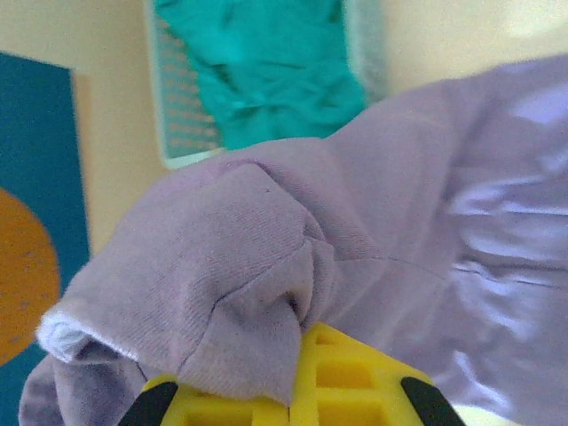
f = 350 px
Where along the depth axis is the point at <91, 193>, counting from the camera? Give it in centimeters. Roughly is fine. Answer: roughly 34 cm
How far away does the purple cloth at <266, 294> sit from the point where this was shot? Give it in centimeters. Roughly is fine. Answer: roughly 7 cm
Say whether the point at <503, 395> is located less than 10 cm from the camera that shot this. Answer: no
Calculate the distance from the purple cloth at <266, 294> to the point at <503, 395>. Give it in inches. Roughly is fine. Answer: roughly 10 in
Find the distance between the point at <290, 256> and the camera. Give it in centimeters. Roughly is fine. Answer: roughly 7 cm
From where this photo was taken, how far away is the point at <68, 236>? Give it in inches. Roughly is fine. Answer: roughly 13 in
